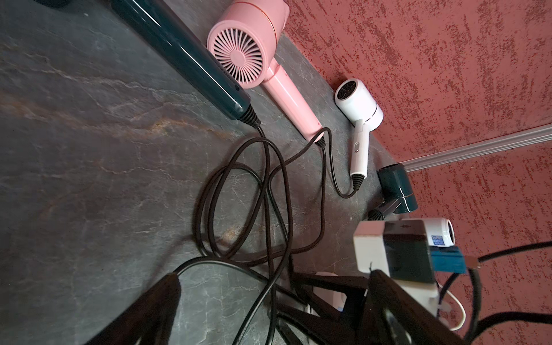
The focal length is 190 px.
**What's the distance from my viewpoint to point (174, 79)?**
18.7 cm.

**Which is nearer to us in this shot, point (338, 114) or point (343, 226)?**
Point (343, 226).

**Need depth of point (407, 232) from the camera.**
12.4 cm.

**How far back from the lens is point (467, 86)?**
45.3 cm.

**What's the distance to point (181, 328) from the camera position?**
14.6 cm.

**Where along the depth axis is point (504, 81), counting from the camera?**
43.5 cm.

